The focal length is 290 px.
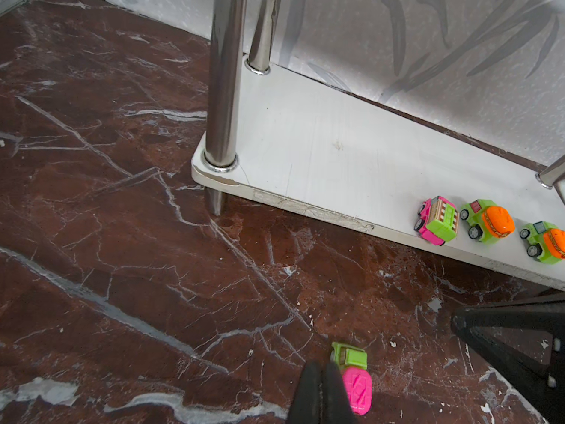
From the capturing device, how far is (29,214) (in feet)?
0.889

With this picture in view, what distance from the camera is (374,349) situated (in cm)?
26.5

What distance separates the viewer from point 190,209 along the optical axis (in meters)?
0.307

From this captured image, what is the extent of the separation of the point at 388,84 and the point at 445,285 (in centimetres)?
38.3

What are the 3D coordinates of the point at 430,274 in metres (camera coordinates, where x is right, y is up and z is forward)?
(0.182, -0.072, 0.331)

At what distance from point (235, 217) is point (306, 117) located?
132 millimetres

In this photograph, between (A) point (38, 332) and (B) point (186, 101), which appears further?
(B) point (186, 101)

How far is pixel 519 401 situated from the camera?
266 mm

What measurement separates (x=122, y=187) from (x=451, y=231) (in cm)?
31.2

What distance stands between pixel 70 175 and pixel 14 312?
11.9cm

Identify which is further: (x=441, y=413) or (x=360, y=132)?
(x=360, y=132)

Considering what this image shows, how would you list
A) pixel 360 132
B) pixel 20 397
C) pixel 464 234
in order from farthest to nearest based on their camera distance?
pixel 360 132
pixel 464 234
pixel 20 397

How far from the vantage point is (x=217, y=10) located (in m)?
0.174

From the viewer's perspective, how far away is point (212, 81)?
0.205 metres

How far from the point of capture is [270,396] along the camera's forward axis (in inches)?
8.96

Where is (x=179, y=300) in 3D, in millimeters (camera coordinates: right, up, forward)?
(-83, -69, 256)

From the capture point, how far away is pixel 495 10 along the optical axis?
0.429 m

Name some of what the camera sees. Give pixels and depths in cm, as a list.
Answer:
- orange-and-green car [489, 222]: 26.8 cm
- pink-and-green car [353, 379]: 21.3 cm
